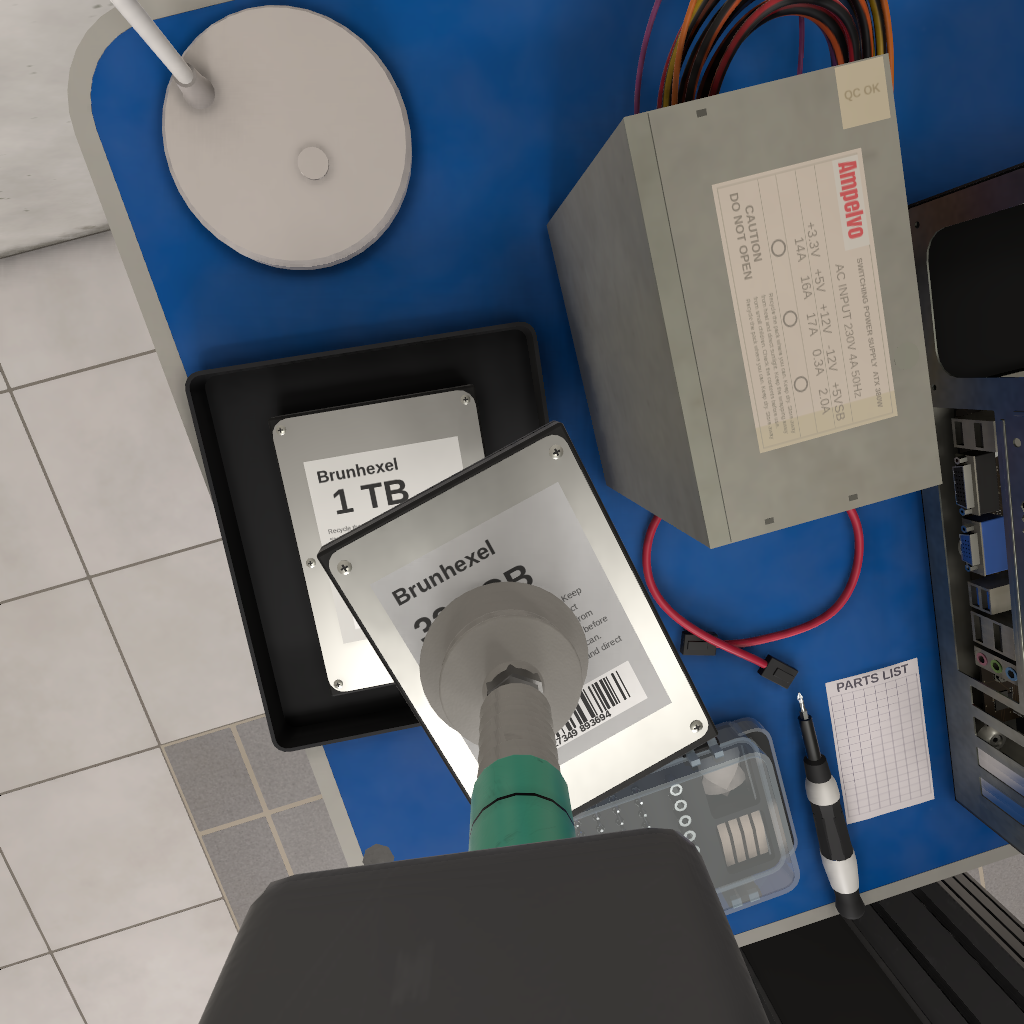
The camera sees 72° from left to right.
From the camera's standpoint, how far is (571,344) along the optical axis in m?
0.371

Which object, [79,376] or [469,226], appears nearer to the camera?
[469,226]

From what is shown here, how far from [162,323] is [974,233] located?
0.431 m

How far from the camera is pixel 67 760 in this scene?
3.594 ft

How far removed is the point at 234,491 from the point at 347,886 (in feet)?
1.135

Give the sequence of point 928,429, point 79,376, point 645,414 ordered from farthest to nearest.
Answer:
1. point 79,376
2. point 645,414
3. point 928,429

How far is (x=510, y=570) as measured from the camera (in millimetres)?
179

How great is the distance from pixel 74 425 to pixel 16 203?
1.039ft

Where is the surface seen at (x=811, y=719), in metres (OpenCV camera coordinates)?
(0.178, 0.123, 0.414)

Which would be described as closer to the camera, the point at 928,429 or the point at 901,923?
the point at 928,429

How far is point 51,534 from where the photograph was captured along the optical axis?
1.030 m

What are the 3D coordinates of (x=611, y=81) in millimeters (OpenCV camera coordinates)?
(50, -215, 349)

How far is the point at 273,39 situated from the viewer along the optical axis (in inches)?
12.43

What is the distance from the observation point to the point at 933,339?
366 millimetres

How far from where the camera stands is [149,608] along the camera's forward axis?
1.066 metres

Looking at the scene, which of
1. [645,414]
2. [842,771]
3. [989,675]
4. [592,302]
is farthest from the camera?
[842,771]

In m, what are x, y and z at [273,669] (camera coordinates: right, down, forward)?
(-0.131, 0.087, 0.384)

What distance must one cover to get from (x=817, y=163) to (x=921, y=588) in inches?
11.60

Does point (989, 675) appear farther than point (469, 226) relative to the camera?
Yes

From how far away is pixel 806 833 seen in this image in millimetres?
443

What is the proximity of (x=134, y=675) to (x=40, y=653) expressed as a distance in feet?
0.454

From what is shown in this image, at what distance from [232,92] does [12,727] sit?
3.690ft

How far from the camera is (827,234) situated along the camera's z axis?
225mm
